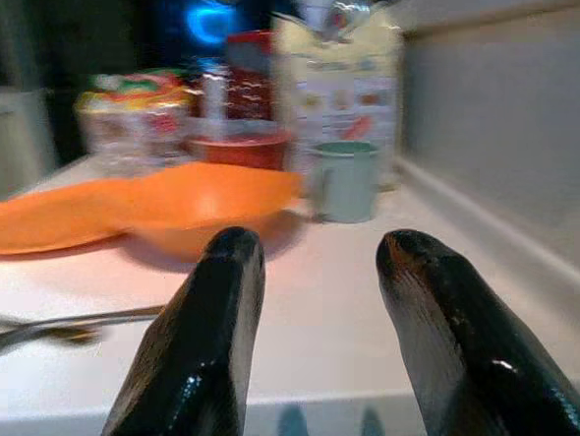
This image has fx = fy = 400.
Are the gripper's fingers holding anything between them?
No, nothing
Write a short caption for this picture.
Robot gripper facing a kitchen counter
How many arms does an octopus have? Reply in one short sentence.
An octopus has eight arms.
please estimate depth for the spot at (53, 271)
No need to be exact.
~355 mm
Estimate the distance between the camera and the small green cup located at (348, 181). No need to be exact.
~433 mm
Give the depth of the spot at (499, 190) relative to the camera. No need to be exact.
~353 mm
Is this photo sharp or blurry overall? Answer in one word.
Blurry
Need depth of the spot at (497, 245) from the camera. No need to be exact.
~340 mm
